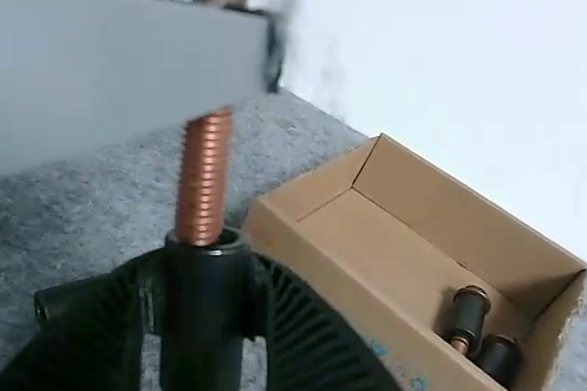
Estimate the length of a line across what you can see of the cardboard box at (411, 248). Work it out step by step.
Real size ≈ 16.2 cm
Edge pixels: (328, 163), (546, 386)
Size in the image = √((546 − 328)² + (386 − 163)²) = 312 px
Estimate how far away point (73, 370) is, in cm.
8.3
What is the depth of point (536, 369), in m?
0.256
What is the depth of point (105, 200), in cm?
31.2
